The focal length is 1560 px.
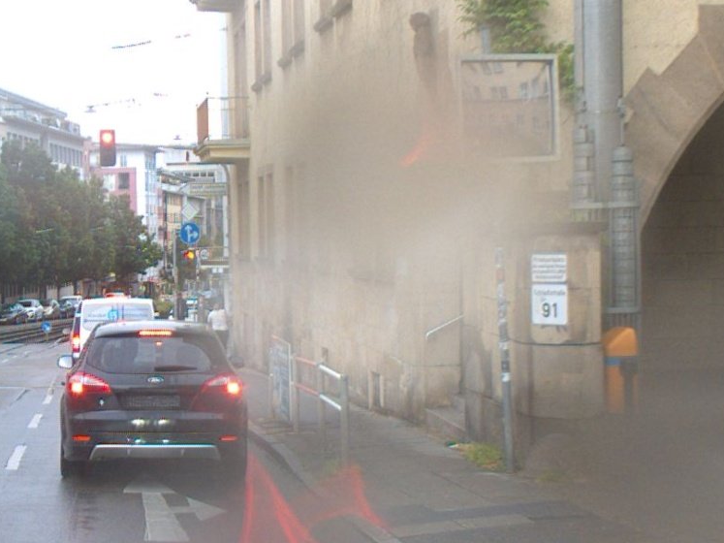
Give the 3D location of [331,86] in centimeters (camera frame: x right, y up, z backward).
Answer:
(-49, 283, -2536)

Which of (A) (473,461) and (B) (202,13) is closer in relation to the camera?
(A) (473,461)

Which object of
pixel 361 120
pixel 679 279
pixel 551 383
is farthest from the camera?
pixel 361 120

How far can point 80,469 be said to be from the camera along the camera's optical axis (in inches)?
554

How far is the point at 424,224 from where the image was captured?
18.9 metres

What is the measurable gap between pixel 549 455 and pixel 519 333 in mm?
1267

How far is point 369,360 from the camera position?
22.6 meters

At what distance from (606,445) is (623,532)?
10.0 ft

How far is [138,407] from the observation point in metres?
14.0

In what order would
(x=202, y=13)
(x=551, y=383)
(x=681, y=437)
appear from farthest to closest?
(x=202, y=13), (x=681, y=437), (x=551, y=383)

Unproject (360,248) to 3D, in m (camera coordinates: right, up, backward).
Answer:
(-0.03, 0.32, -23.33)

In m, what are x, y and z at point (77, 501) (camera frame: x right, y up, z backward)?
(-2.46, -1.90, -13.31)

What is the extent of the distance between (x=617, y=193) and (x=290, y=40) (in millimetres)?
17275

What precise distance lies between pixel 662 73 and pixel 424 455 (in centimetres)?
441

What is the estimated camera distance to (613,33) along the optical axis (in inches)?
595

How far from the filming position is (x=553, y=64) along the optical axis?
46.8 feet

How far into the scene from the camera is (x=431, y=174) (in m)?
18.6

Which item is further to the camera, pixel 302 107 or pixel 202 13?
pixel 202 13

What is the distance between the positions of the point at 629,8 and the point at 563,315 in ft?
12.2

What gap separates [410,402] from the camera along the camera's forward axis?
19.8 meters

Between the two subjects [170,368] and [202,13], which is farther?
[202,13]

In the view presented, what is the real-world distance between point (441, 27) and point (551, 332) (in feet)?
16.0

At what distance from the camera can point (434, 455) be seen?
16191mm
